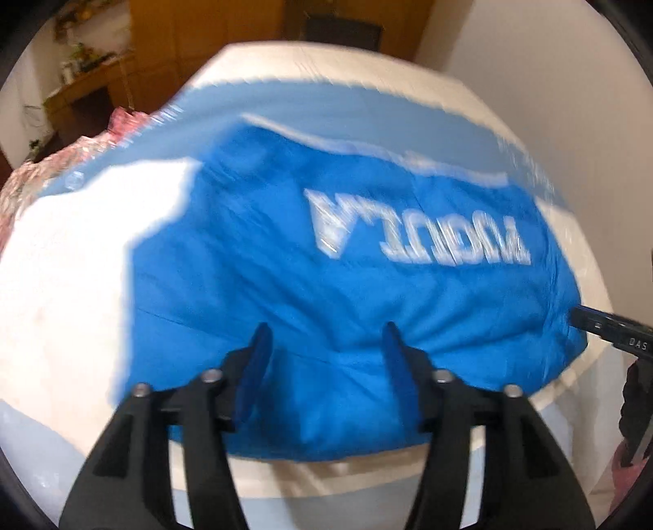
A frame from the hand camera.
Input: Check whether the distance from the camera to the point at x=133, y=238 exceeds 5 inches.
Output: yes
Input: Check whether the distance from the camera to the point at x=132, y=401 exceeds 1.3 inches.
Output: yes
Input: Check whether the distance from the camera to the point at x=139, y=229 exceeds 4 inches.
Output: yes
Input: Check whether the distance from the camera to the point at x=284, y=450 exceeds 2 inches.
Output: yes
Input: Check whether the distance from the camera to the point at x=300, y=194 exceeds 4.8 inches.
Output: yes
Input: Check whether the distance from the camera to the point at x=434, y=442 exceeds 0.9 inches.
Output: yes
